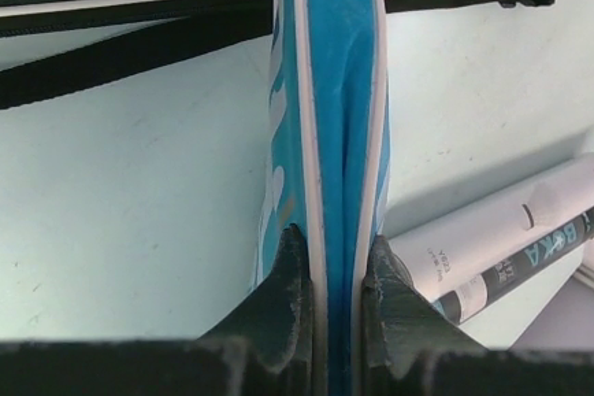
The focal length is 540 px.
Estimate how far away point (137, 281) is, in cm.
31.5
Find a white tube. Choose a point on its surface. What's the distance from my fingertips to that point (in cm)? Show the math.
Where the fingertips would meet: at (342, 245), depth ≈ 14.9 cm
White tube: at (446, 251), depth ≈ 46.7 cm
Ahead = object depth − fingertip depth = 46.7 − 14.9 = 31.8 cm
Right of the fingertips ≈ 8.7 cm
Down from the fingertips ≈ 4.3 cm
Total distance = √(ahead² + right² + down²) = √(31.8² + 8.7² + 4.3²) = 33.2 cm
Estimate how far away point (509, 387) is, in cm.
3.3
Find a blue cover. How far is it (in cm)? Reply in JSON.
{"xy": [327, 74], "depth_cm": 12.2}
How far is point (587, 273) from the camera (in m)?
1.040
